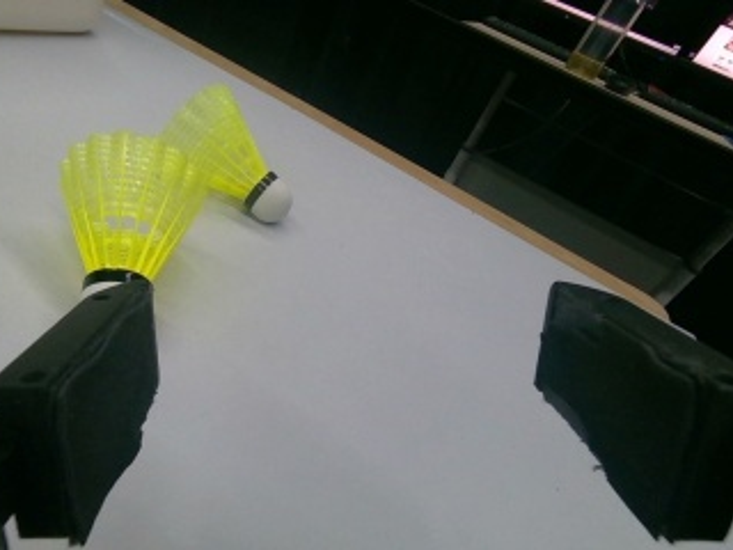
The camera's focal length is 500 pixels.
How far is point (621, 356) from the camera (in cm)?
7.7
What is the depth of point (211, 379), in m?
0.199
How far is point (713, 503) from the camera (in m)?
0.066
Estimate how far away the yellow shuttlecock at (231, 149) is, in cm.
28.0
